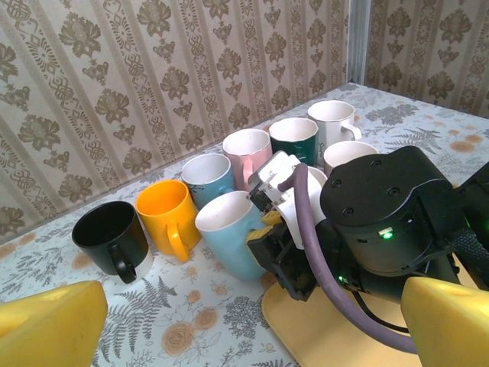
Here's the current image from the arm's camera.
Input: To back off from the handle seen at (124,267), should the gripper head right or left in the camera's view?
Output: Right
Input: If I push the handle from its left side, will it move toward the centre or away from the centre of the photo?
Output: Toward the centre
